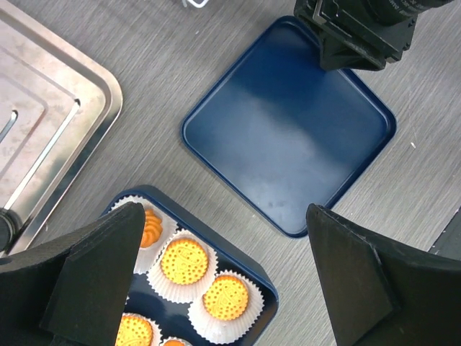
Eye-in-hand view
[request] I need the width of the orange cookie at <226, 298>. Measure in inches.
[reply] 1.8 inches
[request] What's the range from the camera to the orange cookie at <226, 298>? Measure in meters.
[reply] 0.301 meters
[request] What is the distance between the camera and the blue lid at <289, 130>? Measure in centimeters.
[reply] 31.6 centimeters
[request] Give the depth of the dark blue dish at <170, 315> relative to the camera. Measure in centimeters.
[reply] 30.2 centimeters
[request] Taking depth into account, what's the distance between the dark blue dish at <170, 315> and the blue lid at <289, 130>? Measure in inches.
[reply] 9.4 inches
